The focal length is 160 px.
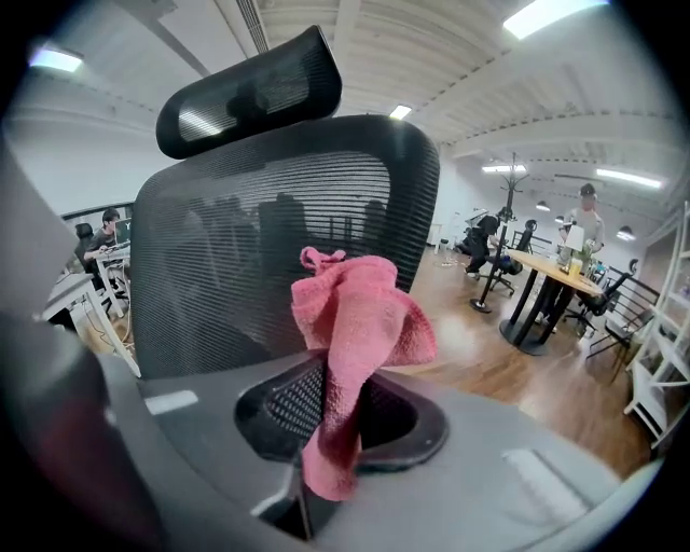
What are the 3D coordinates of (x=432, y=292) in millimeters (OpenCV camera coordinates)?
(1093, 264, 1901)

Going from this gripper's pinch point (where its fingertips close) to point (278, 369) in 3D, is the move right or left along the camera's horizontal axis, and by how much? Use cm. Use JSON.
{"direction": "left", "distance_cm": 2.5}

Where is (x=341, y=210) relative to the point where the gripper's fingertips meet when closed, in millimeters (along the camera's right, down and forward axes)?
(3, -101, 16)

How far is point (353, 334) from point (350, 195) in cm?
10.2

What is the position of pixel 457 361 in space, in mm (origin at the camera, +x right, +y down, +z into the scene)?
(811, 654, 958)

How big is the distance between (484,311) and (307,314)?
2135 mm

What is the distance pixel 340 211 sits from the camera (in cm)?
12.3

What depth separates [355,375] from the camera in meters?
0.077

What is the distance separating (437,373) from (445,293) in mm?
1245

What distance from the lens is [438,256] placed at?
3404 millimetres

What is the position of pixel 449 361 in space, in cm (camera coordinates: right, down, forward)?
(73.9, 64.7, 96.7)

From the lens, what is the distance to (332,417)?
0.081 metres

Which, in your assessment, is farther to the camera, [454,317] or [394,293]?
[454,317]

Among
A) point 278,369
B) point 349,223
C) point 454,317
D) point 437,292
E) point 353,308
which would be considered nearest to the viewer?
point 278,369

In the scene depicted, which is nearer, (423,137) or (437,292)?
(423,137)

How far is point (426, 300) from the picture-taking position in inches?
68.27

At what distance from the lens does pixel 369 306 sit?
86mm

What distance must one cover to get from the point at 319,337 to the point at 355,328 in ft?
0.115

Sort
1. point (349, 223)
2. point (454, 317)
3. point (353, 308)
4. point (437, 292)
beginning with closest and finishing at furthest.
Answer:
point (353, 308), point (349, 223), point (454, 317), point (437, 292)

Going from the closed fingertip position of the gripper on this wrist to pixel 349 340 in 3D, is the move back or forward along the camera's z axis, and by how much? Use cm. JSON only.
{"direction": "back", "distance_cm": 2.4}

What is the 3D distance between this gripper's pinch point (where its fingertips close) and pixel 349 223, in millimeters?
92

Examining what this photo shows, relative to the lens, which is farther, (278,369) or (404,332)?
(404,332)

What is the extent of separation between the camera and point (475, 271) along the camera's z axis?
239.1 cm

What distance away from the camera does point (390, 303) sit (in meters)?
0.087

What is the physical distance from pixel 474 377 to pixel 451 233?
4.000m

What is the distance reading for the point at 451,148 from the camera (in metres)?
3.103

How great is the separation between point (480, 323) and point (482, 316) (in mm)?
176
